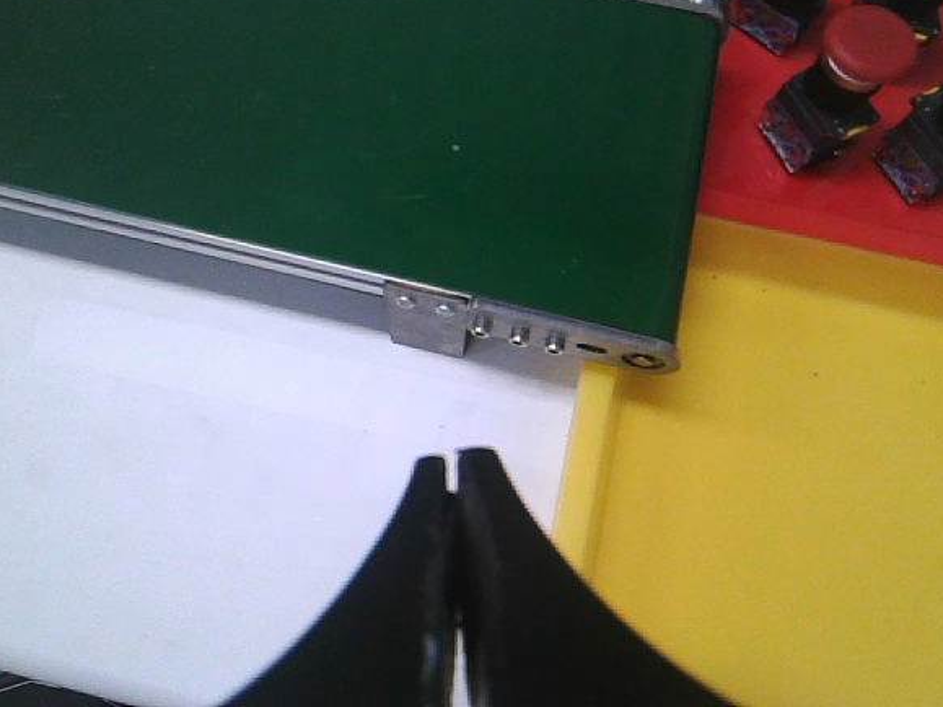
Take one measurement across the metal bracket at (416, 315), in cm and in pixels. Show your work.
Physical size ~ 3.3 cm
Endpoints: (386, 309), (464, 327)
Apparent size = sqrt((464 - 386)**2 + (327 - 309)**2) = 80 px
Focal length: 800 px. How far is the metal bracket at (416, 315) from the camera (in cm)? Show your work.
Depth = focal length * physical size / apparent size = 800 * 3.3 / 80 = 33.0 cm
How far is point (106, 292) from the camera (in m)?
0.369
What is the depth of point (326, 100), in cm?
32.5
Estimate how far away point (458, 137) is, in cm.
32.1
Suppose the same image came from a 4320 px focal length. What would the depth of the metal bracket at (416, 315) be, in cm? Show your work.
Depth = focal length * physical size / apparent size = 4320 * 3.3 / 80 = 178.2 cm
